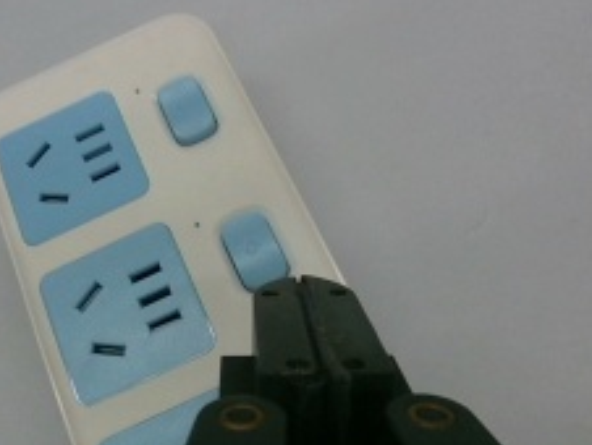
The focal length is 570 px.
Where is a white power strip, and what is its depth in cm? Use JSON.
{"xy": [155, 221], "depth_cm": 13.6}
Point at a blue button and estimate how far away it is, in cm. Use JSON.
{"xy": [187, 108], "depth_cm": 14.2}
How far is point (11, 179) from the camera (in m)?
0.14
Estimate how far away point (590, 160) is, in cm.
15.7
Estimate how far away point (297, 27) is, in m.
0.18
